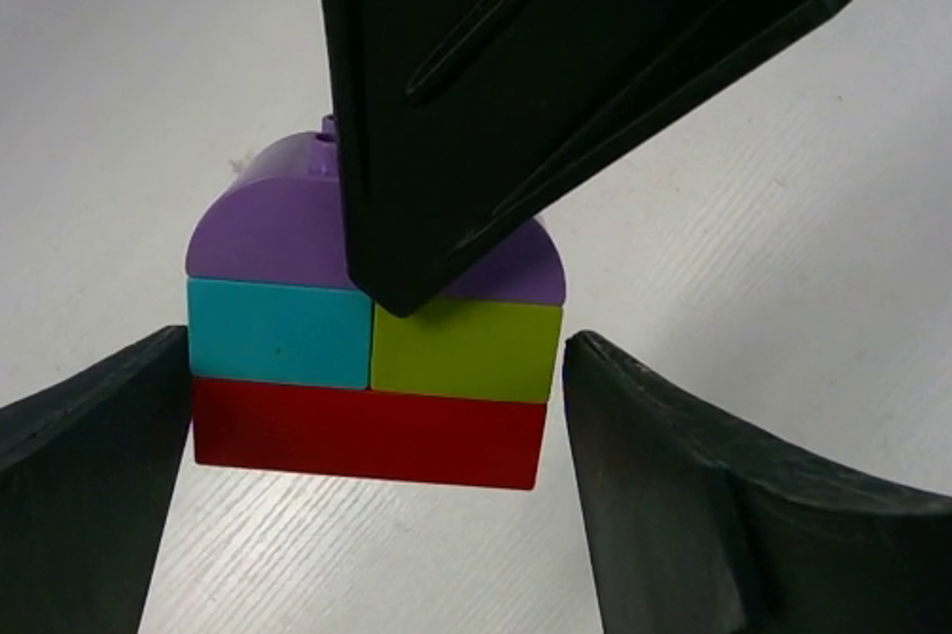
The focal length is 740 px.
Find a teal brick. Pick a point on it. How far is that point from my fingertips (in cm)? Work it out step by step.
Where the fingertips would meet: at (374, 346), depth ≈ 14.9 cm
Teal brick: at (260, 334), depth ≈ 12.6 cm
Ahead = object depth - fingertip depth = 12.6 - 14.9 = -2.3 cm
Right of the fingertips ≈ -1.9 cm
Down from the fingertips ≈ -0.5 cm
Distance = sqrt(ahead^2 + right^2 + down^2) = sqrt((-2.3)^2 + (-1.9)^2 + (-0.5)^2) = 3.0 cm
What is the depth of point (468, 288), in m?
0.122
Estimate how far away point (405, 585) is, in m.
0.320
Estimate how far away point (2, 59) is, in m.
0.471
